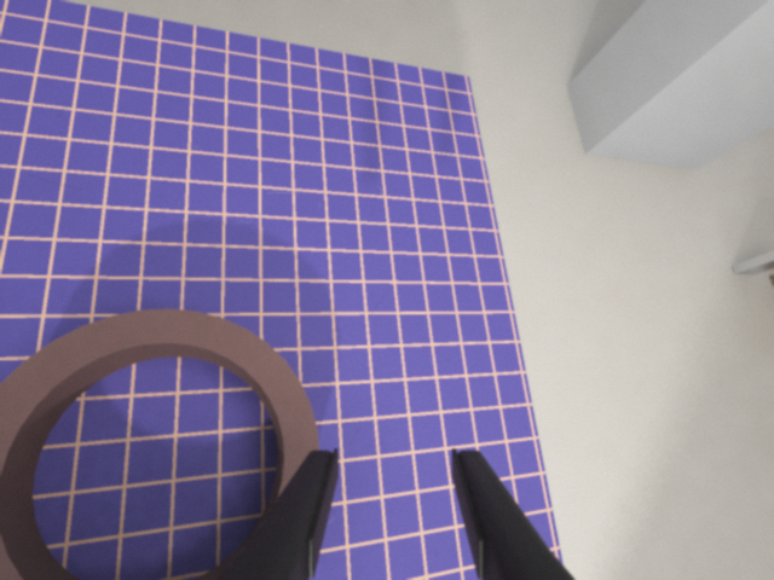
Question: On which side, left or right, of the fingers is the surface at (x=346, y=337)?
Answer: left

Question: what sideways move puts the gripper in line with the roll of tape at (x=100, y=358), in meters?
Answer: left: 0.092 m

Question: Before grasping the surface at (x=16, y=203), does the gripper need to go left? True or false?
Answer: true

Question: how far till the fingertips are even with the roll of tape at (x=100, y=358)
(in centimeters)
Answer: about 3.0 cm

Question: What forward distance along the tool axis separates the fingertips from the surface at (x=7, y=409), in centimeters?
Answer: about 1.7 cm

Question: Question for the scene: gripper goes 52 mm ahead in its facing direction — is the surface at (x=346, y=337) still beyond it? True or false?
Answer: true

